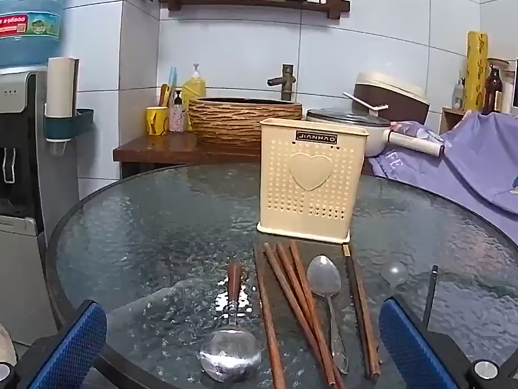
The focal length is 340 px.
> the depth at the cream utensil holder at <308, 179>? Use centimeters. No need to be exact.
44 centimeters
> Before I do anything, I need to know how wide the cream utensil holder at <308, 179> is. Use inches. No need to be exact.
5 inches
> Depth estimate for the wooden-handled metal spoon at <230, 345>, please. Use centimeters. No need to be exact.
26 centimeters
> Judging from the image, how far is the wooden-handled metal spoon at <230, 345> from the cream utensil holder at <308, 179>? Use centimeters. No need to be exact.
26 centimeters
